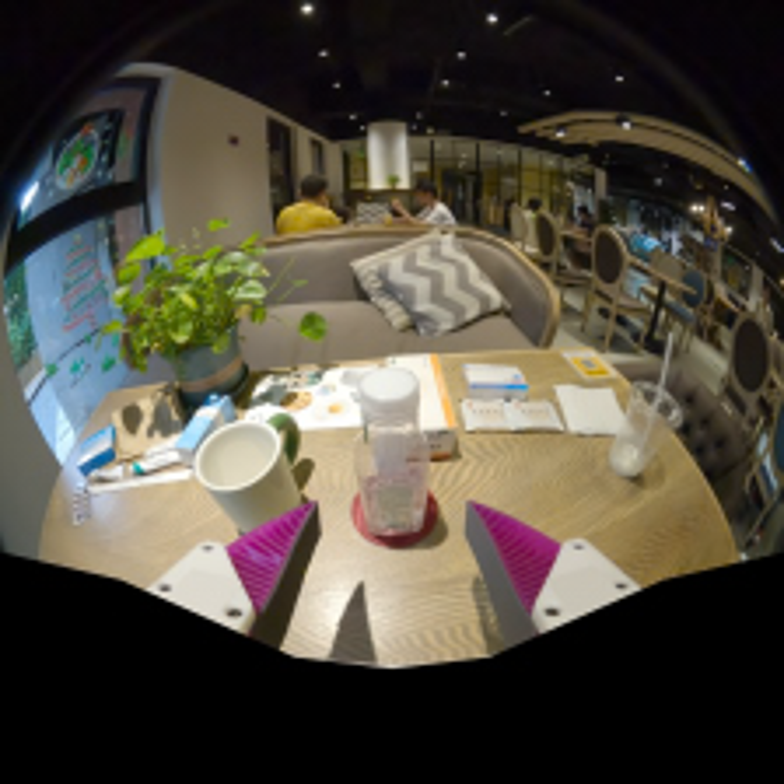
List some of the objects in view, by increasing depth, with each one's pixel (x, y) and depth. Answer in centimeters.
clear plastic bottle: [390, 456], 20.8 cm
clear plastic cup: [649, 418], 25.8 cm
white mug: [246, 467], 27.8 cm
red round coaster: [358, 516], 29.4 cm
green potted plant: [187, 306], 32.7 cm
blue and white box: [215, 411], 37.1 cm
white paper napkin: [586, 411], 40.7 cm
blue and white box: [481, 379], 44.1 cm
gray chevron pillow: [442, 292], 109.7 cm
gray sofa: [323, 260], 126.4 cm
wooden chair: [610, 260], 166.9 cm
wooden chair: [547, 232], 221.2 cm
wooden chair: [519, 225], 311.6 cm

